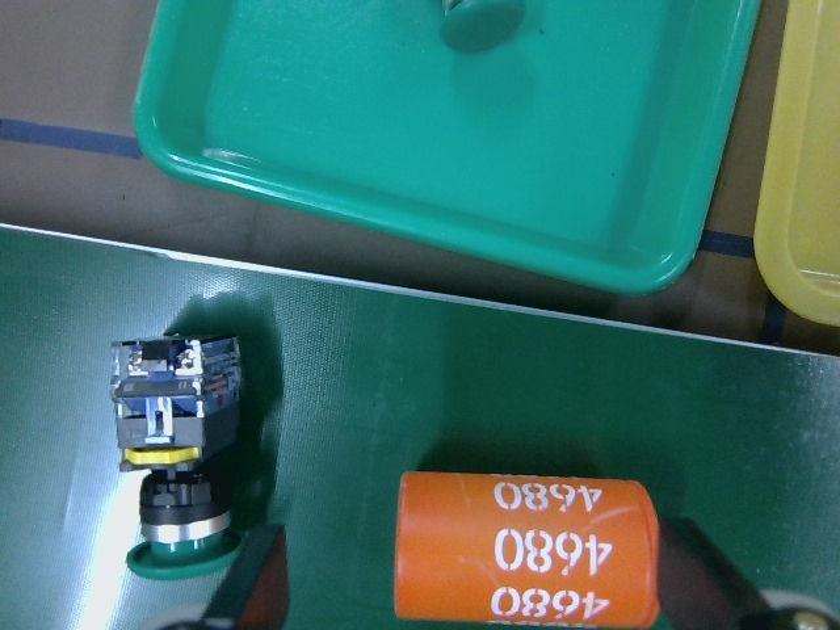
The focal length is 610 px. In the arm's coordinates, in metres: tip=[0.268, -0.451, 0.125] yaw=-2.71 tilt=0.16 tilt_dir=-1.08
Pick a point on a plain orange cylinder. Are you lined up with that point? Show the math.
Plain orange cylinder: pixel (494, 547)
Spot straight below the gripper: (467, 534)
Error right in the image ≈ 0.006 m
Error up in the image ≈ -0.003 m
Image right, in the arm's axes = (cos(yaw), sin(yaw)) = (cos(-2.71), sin(-2.71)) = (-0.908, -0.418)
Image up, in the arm's axes = (-sin(yaw), cos(yaw)) = (0.418, -0.908)
Move = error right × image right + error up × image up = 0.006 × (-0.908, -0.418) + (-0.003) × (0.418, -0.908) = (-0.007, 0.000) m
Target = tip + move = (0.268, -0.451) + (-0.007, 0.000) = (0.261, -0.451) m
Distance to move = √((-0.007)² + 0.000²) = 0.007 m
Lined up (within 0.02 m)? 0.007 < 0.02, so yes
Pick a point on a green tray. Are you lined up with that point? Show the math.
Green tray: pixel (558, 151)
Spot straight below the gripper: (467, 534)
Error right in the image ≈ 0.053 m
Error up in the image ≈ 0.139 m
Image right, in the arm's axes = (cos(yaw), sin(yaw)) = (cos(-2.71), sin(-2.71)) = (-0.908, -0.418)
Image up, in the arm's axes = (-sin(yaw), cos(yaw)) = (0.418, -0.908)
Move = error right × image right + error up × image up = 0.053 × (-0.908, -0.418) + 0.139 × (0.418, -0.908) = (0.010, -0.148) m
Target = tip + move = (0.268, -0.451) + (0.010, -0.148) = (0.278, -0.599) m
Distance to move = √(0.010² + (-0.148)²) = 0.148 m
Lined up (within 0.02 m)? 0.148 ≥ 0.02, so no
